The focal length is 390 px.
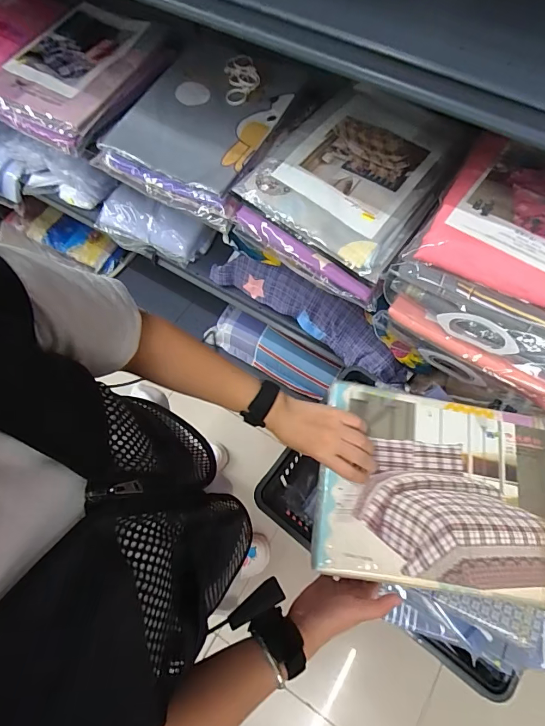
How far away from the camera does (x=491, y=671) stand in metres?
0.593

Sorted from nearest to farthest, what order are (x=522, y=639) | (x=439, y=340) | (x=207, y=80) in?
(x=522, y=639)
(x=439, y=340)
(x=207, y=80)

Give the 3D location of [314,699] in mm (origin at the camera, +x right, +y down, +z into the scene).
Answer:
(125, 1000, 1158)

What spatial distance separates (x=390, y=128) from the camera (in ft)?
2.449

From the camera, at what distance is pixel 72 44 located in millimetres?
906

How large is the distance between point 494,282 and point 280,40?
401 millimetres

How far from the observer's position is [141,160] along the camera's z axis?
2.453 ft

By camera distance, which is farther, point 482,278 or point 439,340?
point 439,340

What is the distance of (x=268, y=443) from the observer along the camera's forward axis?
1.459 meters

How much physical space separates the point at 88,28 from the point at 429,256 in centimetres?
99.9

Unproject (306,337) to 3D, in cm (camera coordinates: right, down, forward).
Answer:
(9.3, -7.0, 105.9)

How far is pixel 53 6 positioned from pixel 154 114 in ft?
1.794

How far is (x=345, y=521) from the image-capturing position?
47.4cm

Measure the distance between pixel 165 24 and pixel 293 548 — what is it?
1.454 m

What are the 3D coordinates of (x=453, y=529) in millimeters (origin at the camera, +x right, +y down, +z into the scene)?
(224, 206, 485)

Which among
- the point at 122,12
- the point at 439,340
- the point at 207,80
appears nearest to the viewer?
the point at 439,340

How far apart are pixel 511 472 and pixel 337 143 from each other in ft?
1.992

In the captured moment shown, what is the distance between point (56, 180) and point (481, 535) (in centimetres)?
141.3

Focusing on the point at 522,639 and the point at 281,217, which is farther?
the point at 281,217

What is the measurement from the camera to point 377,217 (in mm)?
659

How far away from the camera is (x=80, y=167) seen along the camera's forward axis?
1125 mm

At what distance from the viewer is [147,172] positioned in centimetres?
75.1
